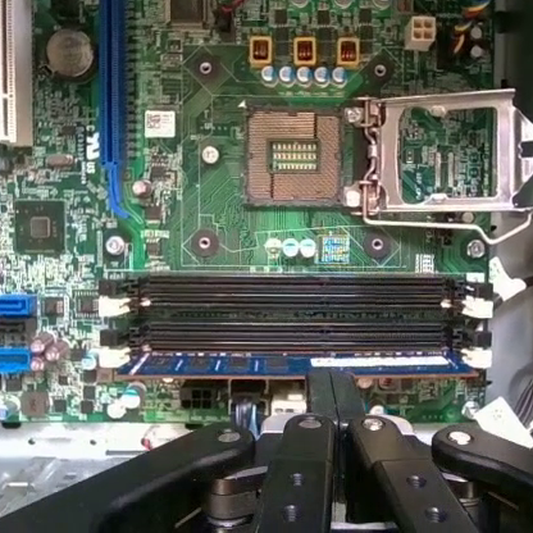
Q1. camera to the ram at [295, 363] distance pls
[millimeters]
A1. About 202 mm.

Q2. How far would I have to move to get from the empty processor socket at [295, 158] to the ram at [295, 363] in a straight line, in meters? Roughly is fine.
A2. About 0.09 m.

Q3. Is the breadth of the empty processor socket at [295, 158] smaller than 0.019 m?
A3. No.

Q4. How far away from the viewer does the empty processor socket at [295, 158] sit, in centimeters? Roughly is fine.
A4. About 22 cm.

